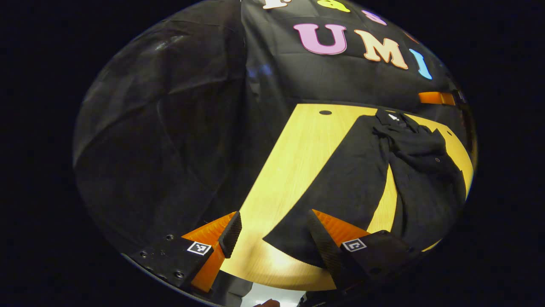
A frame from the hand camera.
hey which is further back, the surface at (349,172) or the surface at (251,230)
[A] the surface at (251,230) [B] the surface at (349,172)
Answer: [B] the surface at (349,172)
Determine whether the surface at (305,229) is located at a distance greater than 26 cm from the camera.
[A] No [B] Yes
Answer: [A] No
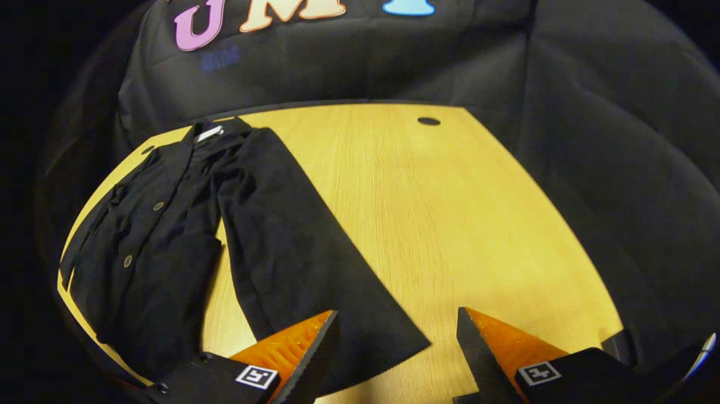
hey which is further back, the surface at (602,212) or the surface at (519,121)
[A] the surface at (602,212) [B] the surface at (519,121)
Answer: [B] the surface at (519,121)
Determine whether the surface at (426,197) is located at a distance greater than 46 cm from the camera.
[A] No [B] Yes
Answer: [A] No
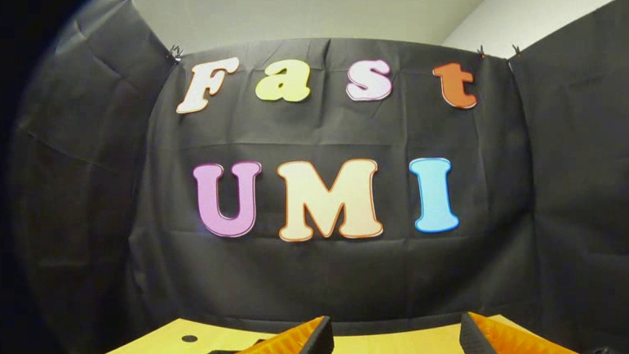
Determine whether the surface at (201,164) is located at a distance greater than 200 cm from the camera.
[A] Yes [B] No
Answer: [B] No
